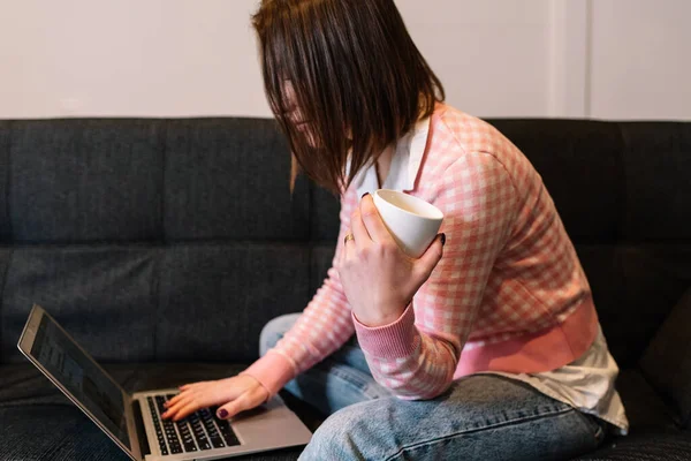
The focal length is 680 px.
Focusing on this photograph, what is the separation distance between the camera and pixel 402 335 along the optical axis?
79cm

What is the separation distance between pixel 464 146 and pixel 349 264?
0.80 feet

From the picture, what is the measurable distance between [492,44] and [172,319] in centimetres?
106

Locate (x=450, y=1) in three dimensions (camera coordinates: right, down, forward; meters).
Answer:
(0.27, -0.59, 1.75)

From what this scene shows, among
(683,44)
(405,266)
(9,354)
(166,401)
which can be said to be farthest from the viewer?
(683,44)

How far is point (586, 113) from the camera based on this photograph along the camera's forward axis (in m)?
1.82

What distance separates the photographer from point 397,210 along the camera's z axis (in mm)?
734

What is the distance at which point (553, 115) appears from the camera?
181 cm

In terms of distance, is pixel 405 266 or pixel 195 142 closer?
pixel 405 266

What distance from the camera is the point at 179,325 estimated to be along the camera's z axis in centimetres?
151

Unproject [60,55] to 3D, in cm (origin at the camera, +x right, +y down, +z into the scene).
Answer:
(-72, -44, 173)

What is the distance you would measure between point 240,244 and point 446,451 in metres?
0.79

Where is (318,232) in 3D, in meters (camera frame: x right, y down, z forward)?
(-0.06, 0.00, 1.55)

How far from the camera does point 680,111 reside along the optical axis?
1841mm

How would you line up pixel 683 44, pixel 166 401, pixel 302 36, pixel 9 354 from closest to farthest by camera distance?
pixel 302 36 → pixel 166 401 → pixel 9 354 → pixel 683 44

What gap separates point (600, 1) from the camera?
178 cm

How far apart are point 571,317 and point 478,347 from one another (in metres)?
0.14

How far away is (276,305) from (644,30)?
120 cm

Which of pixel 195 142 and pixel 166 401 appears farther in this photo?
pixel 195 142

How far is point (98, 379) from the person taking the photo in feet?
3.82

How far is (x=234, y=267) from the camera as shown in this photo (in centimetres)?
151

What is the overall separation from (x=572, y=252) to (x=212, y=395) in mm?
625
